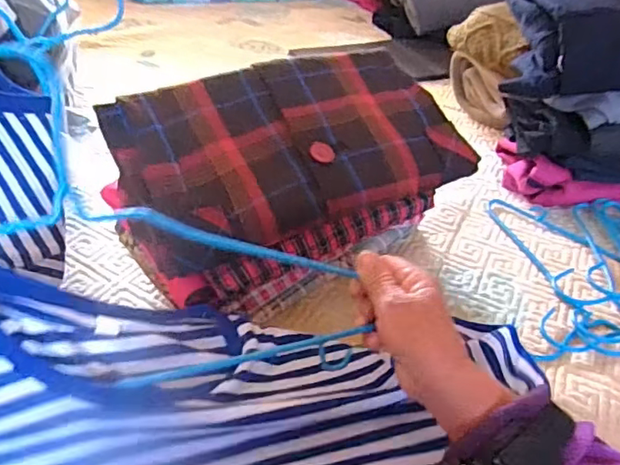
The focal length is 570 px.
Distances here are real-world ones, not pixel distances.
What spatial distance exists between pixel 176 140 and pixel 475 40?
1.983ft

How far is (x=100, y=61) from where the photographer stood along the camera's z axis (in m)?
1.159

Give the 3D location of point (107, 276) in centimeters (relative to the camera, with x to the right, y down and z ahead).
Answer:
(-21.1, 4.9, 61.8)

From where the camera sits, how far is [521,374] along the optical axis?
452mm

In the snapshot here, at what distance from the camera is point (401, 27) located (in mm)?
1342

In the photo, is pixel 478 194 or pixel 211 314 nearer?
pixel 211 314

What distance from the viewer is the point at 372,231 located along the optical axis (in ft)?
1.723

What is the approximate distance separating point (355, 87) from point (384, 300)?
10.00 inches

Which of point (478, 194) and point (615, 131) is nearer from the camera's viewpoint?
point (615, 131)

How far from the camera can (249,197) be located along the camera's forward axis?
47.2cm

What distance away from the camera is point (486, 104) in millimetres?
951

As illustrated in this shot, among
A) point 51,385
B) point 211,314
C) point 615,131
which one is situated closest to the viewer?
point 51,385

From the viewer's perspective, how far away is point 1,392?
360mm

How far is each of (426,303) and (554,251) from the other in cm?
34.7

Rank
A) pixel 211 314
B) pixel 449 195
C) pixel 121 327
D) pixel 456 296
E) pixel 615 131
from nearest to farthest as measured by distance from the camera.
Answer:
1. pixel 121 327
2. pixel 211 314
3. pixel 456 296
4. pixel 615 131
5. pixel 449 195

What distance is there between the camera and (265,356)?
443mm

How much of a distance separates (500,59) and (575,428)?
2.147 feet

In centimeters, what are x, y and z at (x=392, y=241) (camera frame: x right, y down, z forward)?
(9.8, 1.2, 65.9)

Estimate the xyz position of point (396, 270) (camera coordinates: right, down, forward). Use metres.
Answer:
(0.064, 0.029, 0.410)

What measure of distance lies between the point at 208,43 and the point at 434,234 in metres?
0.850

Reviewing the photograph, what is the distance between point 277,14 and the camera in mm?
1554

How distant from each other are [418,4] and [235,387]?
110.1cm

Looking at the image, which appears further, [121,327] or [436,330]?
[121,327]
